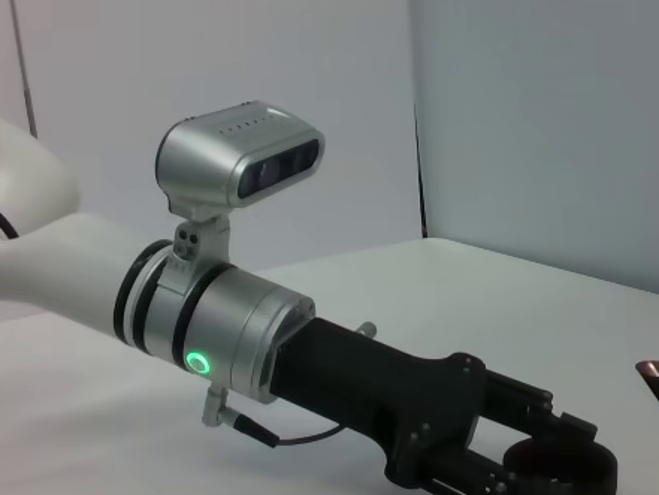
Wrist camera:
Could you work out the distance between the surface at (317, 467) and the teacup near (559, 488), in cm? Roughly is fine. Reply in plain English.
15 centimetres
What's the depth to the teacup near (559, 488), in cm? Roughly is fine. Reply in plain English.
Estimated at 38 centimetres.
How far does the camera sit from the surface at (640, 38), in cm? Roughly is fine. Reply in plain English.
The depth is 71 centimetres.
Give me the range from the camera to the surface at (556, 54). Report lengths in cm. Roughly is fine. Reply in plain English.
The surface at (556, 54) sits about 80 centimetres away.
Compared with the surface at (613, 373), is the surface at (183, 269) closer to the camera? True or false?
True.
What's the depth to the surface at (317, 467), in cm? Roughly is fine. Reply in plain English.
About 49 centimetres from the camera.
